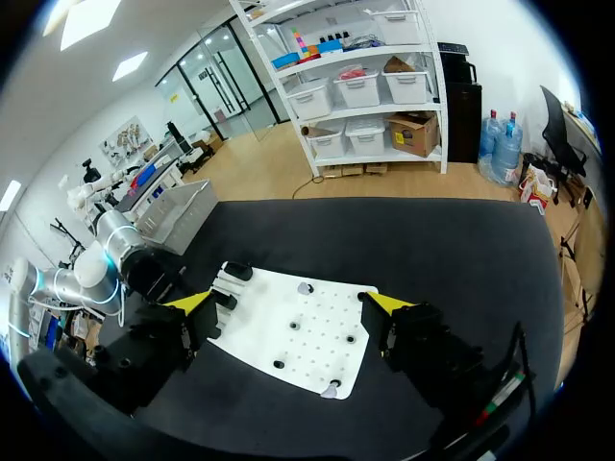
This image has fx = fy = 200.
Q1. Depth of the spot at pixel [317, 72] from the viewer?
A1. Seen from the camera, the spot at pixel [317, 72] lies at a depth of 4.7 ft.

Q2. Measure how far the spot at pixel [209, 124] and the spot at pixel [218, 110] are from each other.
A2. The spot at pixel [209, 124] and the spot at pixel [218, 110] are 1.5 ft apart.

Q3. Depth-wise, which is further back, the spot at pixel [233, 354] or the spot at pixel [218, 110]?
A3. Between the spot at pixel [233, 354] and the spot at pixel [218, 110], the more distant from the lens is the spot at pixel [218, 110].

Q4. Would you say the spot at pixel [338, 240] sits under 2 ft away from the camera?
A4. Yes

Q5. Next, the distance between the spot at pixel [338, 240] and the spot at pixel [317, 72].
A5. As the crow flies, the spot at pixel [338, 240] to the spot at pixel [317, 72] is 5.7 ft.

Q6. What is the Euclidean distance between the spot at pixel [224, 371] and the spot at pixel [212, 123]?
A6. The vector from the spot at pixel [224, 371] to the spot at pixel [212, 123] has a length of 15.3 ft.

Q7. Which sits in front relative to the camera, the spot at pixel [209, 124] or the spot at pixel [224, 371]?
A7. In the comparison between the spot at pixel [209, 124] and the spot at pixel [224, 371], the closer to the camera is the spot at pixel [224, 371].

